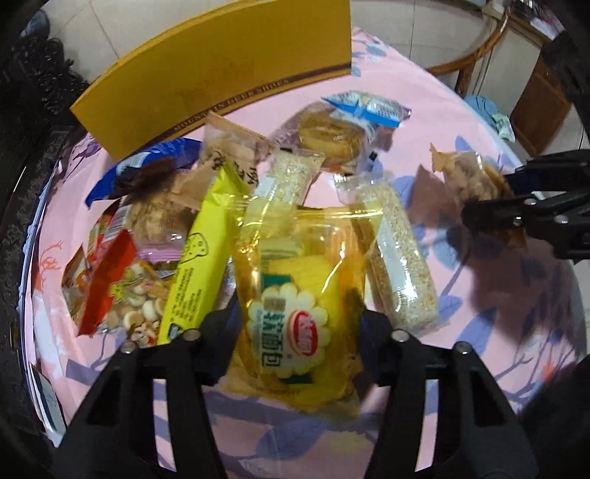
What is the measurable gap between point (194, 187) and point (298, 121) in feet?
0.337

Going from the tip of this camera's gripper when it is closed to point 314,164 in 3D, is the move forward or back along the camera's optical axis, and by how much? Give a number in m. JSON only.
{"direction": "forward", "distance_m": 0.031}

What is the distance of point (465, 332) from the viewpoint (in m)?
0.106

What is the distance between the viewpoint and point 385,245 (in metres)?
0.116

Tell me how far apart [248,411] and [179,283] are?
0.298ft

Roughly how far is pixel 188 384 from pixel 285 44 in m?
0.279

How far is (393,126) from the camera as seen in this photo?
0.153 m

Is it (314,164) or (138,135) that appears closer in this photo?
(314,164)

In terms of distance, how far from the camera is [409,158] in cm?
16.9

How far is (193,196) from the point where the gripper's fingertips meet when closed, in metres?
0.090

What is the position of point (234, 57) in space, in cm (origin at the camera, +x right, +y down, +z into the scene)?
(-6.1, -18.1, 17.3)

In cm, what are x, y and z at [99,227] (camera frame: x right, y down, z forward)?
(-17.5, -0.7, 14.7)

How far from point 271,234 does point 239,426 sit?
12.6cm

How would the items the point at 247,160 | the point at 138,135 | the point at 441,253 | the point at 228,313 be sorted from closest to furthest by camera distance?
1. the point at 228,313
2. the point at 441,253
3. the point at 247,160
4. the point at 138,135

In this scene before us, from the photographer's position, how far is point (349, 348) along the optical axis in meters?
0.089

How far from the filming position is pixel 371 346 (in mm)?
73

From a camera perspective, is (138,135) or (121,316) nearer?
(121,316)

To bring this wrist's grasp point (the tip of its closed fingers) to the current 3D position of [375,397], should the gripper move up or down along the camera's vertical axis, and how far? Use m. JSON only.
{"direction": "down", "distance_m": 0.061}

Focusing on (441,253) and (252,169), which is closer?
(441,253)

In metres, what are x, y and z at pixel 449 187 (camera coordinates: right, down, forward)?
(0.098, -0.030, 0.117)

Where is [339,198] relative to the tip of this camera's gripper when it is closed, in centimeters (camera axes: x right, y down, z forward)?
(3.3, -6.2, 3.1)

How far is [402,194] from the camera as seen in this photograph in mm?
155

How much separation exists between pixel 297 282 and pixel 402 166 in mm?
140

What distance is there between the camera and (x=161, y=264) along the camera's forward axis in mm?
128

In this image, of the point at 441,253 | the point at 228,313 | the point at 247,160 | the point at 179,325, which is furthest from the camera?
the point at 247,160

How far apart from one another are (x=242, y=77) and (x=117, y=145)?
0.166m

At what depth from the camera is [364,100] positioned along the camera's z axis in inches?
6.53
